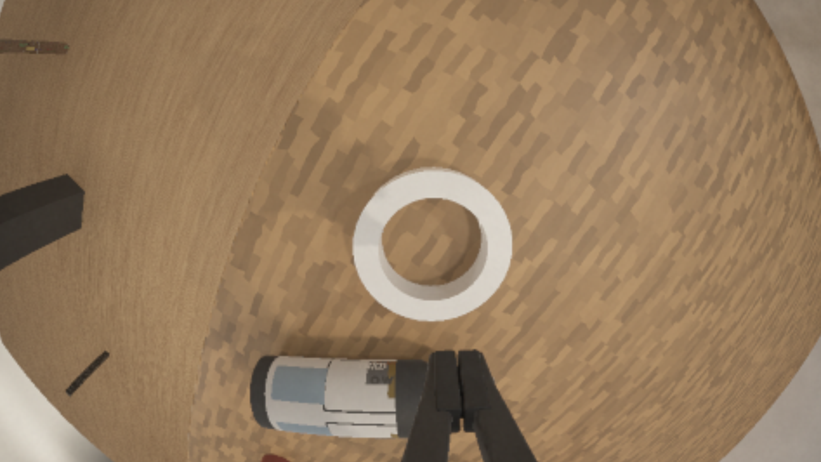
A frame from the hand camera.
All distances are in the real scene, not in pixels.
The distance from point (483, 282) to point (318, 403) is 16 centimeters.
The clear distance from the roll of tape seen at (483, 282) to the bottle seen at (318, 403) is 4 centimeters.
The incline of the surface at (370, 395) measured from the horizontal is 51°.
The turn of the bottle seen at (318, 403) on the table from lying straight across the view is 2°.
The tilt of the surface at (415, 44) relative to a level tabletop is 0°.
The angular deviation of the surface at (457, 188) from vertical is 90°.
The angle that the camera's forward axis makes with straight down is 17°.
